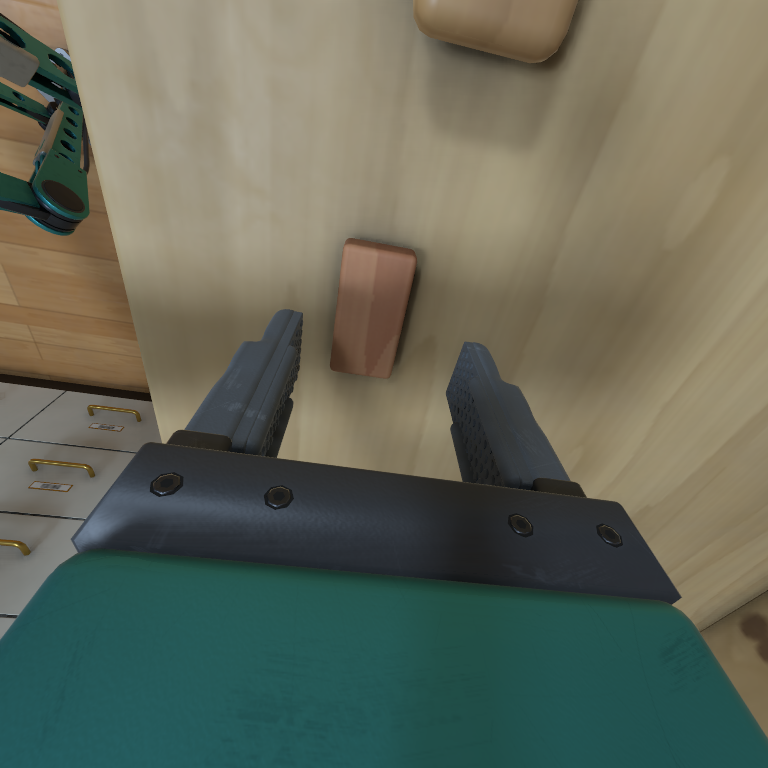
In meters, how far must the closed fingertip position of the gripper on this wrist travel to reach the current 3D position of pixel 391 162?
0.085

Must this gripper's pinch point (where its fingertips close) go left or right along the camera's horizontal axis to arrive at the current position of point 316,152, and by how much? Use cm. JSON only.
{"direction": "left", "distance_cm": 2.7}

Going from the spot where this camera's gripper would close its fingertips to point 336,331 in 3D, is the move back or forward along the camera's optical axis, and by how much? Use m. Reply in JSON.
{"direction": "forward", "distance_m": 0.031}

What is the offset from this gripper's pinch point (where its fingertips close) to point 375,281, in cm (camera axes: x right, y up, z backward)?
(-0.2, 3.6, -1.6)

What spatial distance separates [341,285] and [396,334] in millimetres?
37

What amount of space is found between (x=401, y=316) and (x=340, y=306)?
31 mm

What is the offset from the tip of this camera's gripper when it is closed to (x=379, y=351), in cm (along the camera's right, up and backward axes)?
(-0.1, 0.5, -3.8)

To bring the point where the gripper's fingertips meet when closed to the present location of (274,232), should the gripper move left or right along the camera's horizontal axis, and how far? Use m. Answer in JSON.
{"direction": "left", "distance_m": 0.051}

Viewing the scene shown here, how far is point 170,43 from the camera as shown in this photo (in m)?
0.133

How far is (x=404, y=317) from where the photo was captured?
197 mm

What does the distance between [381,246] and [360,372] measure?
67mm

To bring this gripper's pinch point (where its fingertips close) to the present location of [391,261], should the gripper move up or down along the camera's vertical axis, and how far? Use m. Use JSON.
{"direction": "up", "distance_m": 0.044}

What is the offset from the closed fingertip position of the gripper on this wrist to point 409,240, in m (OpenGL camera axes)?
(0.014, 0.058, -0.021)

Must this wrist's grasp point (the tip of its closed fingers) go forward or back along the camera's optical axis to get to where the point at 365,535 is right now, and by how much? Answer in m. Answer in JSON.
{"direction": "back", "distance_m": 0.096}

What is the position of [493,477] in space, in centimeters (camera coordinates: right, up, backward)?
(3.2, -2.7, -10.3)

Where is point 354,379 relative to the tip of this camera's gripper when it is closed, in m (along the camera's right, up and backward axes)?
(-0.016, -0.010, -0.067)

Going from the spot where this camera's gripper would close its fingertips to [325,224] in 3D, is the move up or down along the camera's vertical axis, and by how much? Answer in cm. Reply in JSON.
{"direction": "up", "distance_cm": 6.4}

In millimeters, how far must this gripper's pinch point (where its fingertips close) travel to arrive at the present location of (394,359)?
44

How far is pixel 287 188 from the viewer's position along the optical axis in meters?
0.161

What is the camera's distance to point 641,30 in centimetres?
13.2
